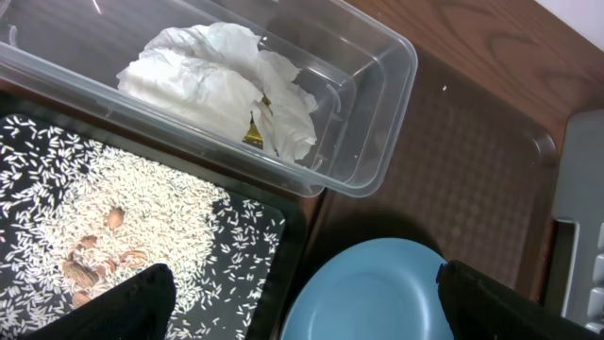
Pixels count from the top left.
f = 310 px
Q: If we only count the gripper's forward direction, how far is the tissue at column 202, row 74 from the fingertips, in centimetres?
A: 15.8 centimetres
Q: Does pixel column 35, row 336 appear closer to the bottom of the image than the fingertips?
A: yes
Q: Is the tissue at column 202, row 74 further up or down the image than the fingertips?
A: up
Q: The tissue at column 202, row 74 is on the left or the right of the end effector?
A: left
